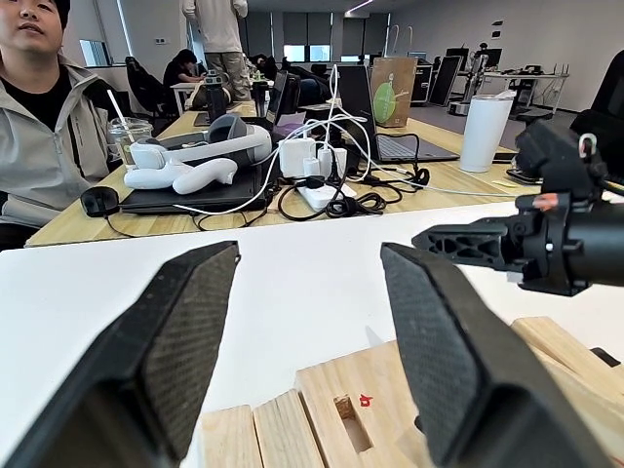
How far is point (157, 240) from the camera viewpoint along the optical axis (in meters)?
0.453

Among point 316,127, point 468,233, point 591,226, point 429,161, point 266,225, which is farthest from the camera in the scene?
point 429,161

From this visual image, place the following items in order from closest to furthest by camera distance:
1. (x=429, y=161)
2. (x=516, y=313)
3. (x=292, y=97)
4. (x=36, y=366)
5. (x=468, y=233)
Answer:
(x=468, y=233), (x=36, y=366), (x=516, y=313), (x=429, y=161), (x=292, y=97)

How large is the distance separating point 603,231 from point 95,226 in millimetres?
626

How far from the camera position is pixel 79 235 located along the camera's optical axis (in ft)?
1.564

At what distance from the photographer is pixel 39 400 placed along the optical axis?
0.774 feet

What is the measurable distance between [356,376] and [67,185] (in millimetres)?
994

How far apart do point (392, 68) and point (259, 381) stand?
1.308 metres

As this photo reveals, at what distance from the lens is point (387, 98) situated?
49.21 inches

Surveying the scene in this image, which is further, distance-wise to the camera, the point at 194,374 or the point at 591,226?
the point at 591,226

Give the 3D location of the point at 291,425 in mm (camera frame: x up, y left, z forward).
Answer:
(-124, 13, 200)

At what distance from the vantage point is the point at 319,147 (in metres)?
0.626

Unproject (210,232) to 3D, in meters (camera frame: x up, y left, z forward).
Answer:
(0.015, 0.160, 0.472)

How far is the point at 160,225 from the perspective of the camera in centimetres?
50.7

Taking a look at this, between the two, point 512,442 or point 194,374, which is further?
point 194,374

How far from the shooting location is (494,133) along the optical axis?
0.699m

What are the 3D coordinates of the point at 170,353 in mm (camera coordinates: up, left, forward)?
(-23, 29, 61)

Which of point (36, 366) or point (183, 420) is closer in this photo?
point (183, 420)

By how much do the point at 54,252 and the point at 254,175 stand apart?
14.67 inches

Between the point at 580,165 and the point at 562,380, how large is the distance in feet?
0.544

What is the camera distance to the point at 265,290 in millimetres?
353

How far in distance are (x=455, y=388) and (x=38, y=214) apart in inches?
42.39

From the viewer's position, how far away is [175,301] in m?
0.064
